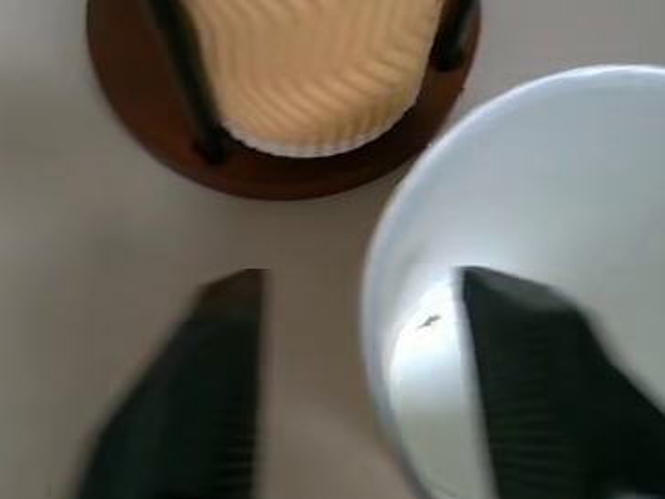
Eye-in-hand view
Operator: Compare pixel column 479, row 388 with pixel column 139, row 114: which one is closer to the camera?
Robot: pixel column 479, row 388
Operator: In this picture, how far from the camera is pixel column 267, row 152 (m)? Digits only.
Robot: 0.174
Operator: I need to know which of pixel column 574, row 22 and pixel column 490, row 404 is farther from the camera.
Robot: pixel column 574, row 22
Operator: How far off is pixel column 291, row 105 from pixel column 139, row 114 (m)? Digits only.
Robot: 0.052
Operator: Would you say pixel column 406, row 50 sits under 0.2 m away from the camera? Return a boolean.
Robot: true
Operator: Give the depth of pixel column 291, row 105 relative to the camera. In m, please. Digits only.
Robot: 0.150
